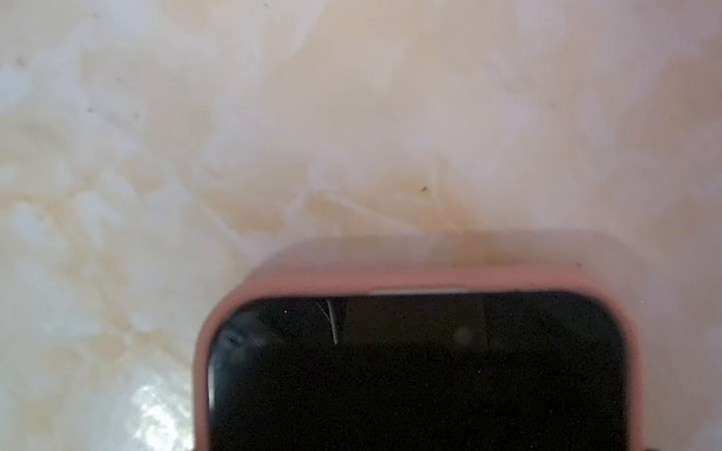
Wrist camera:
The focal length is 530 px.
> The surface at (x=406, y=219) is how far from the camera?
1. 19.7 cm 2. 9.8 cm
2.
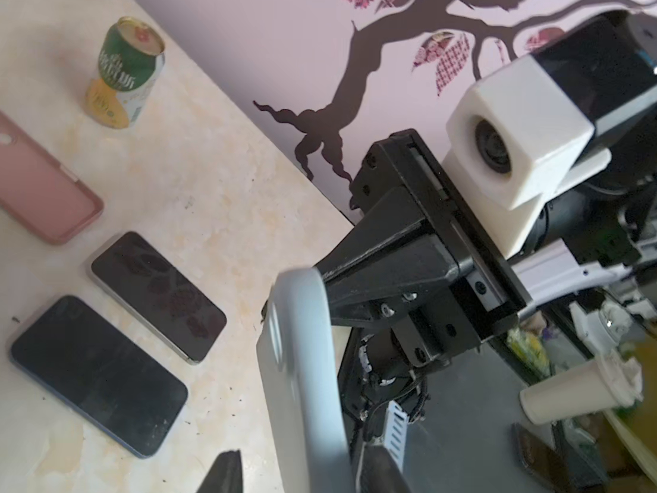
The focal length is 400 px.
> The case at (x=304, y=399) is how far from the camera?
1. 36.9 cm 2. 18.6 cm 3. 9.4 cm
3.
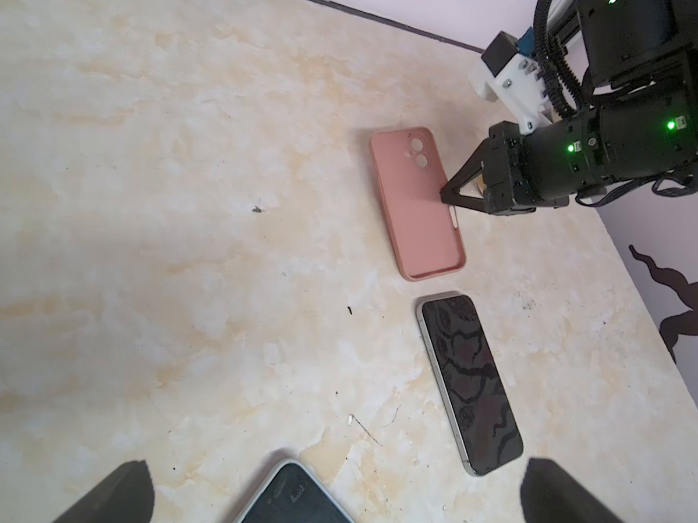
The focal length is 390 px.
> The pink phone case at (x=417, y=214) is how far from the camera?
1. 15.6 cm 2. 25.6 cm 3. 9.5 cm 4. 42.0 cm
4.
